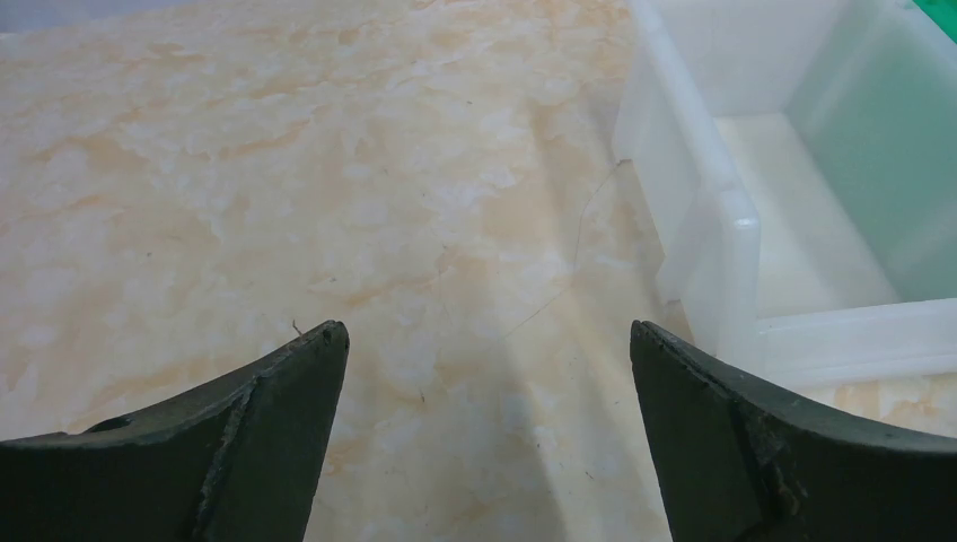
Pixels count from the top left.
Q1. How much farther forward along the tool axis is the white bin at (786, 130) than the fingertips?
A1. 162 millimeters in the pointing direction.

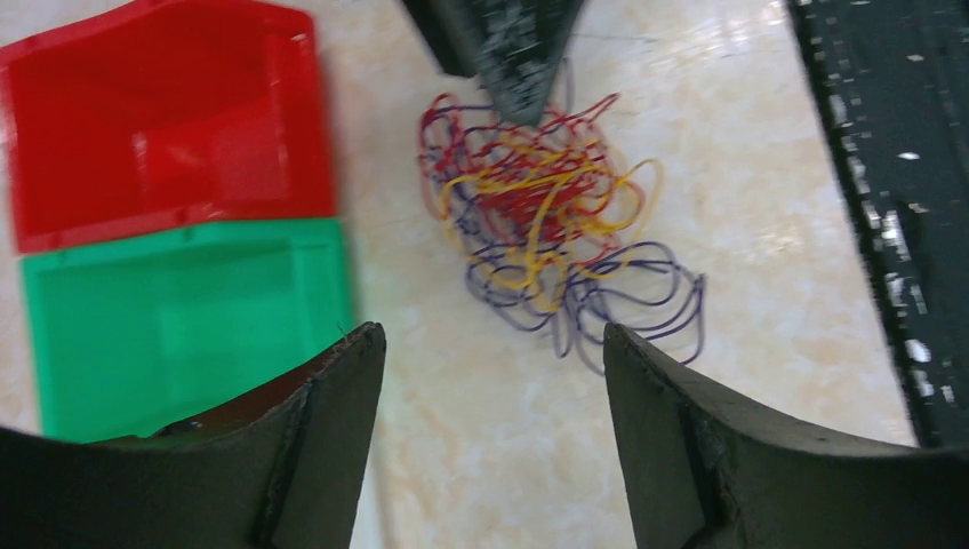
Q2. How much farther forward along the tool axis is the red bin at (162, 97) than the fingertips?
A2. 209 millimeters in the pointing direction.

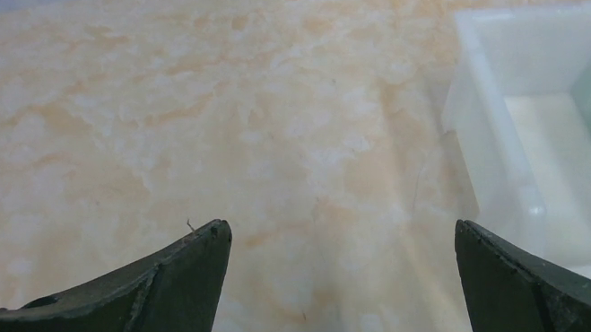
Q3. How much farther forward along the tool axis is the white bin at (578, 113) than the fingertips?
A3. 150 millimeters in the pointing direction.

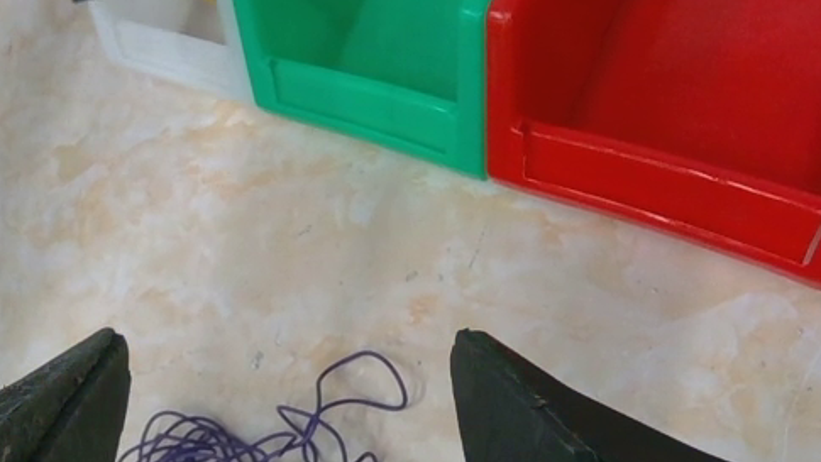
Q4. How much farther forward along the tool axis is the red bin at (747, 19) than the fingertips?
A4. 150 millimeters in the pointing direction.

